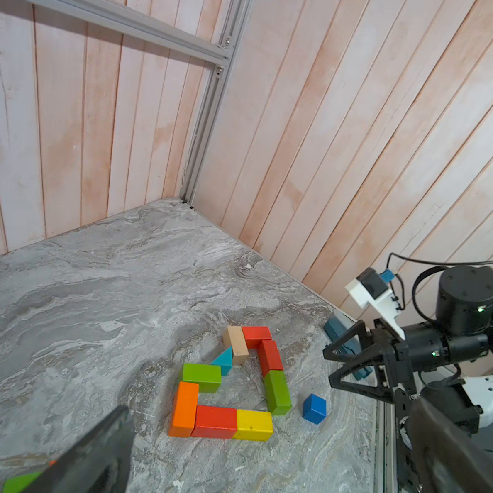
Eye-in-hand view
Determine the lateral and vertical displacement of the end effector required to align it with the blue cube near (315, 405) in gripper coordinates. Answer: 7.7 centimeters to the right, 34.5 centimeters down.
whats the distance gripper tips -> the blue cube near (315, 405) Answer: Approximately 43.5 centimeters.
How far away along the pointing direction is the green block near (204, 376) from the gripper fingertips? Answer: 24.1 centimeters.
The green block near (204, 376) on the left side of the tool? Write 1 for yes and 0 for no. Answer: 1
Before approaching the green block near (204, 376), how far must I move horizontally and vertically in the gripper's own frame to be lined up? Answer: 10.1 centimeters to the left, 26.2 centimeters down.
